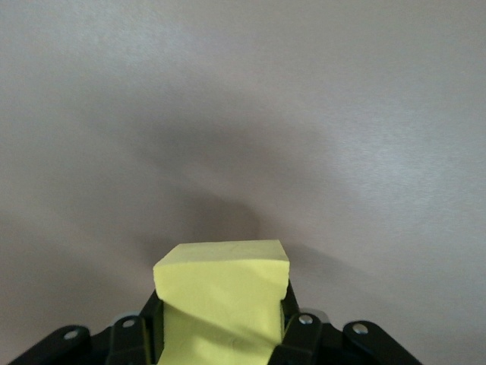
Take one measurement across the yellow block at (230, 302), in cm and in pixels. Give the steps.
True size ≈ 5.2 cm
Opposite edges: (164, 302), (279, 302)
Apparent size = 279 - 164 = 115 px
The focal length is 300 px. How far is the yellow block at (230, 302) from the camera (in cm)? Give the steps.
Distance = focal length * true size / apparent size = 300 * 5.2 / 115 = 13.6 cm
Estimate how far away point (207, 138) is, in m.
0.213
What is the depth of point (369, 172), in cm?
19.8
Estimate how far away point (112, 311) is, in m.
0.248
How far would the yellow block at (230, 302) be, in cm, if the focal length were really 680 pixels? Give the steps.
Distance = focal length * true size / apparent size = 680 * 5.2 / 115 = 30.7 cm
